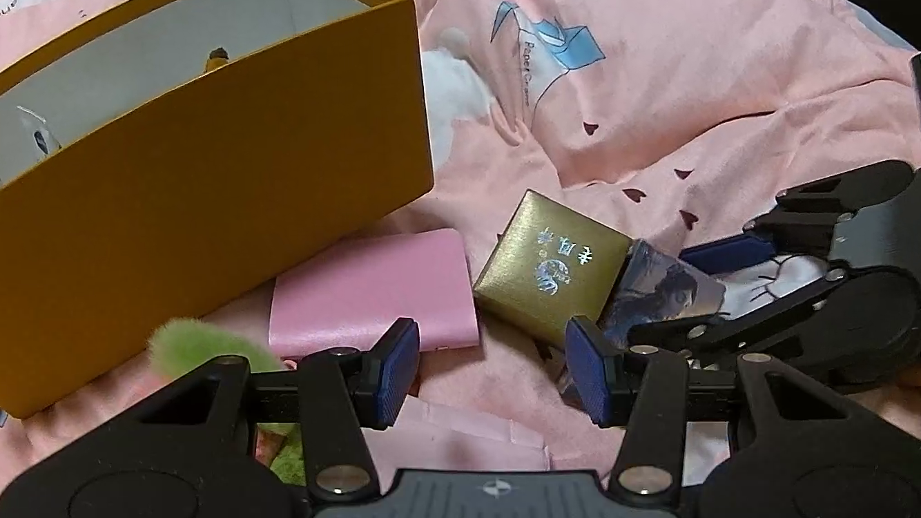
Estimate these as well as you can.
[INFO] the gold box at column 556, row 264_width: 58 millimeters
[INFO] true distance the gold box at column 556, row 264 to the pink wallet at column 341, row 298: 108 millimeters
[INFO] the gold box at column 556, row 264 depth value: 239 millimeters
